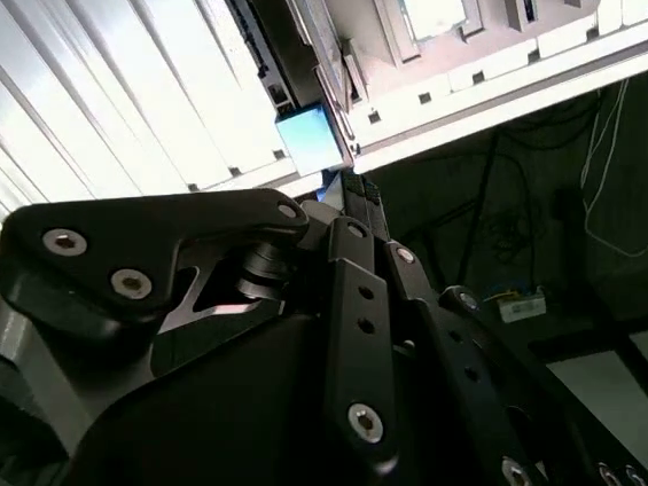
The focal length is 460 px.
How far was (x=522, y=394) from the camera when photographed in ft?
0.332

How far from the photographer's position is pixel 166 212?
0.299 ft

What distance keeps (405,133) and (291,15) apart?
20.4cm

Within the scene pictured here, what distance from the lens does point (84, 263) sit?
71 mm

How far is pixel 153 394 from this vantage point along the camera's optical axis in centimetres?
6.3

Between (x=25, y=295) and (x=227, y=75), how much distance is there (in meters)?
0.290

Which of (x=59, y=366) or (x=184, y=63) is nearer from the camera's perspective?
(x=59, y=366)

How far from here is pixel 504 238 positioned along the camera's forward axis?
4.670 ft

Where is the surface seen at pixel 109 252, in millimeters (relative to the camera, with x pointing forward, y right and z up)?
(75, -36, -2)

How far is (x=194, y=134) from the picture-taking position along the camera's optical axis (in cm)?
35.3

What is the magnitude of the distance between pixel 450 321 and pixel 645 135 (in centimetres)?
146.6

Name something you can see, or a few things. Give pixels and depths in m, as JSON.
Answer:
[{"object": "disk", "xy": [309, 138], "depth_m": 0.186}, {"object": "pale tray", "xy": [490, 39], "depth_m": 0.302}, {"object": "square silver chip", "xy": [431, 2], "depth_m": 0.281}]

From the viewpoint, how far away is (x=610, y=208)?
136.9cm

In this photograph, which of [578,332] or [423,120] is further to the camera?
[578,332]

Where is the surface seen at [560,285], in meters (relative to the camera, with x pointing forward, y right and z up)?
(1.531, 0.802, -0.146)

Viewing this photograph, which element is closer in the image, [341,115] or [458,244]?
[341,115]

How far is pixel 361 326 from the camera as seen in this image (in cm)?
8.7

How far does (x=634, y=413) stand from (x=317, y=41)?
1.868 metres
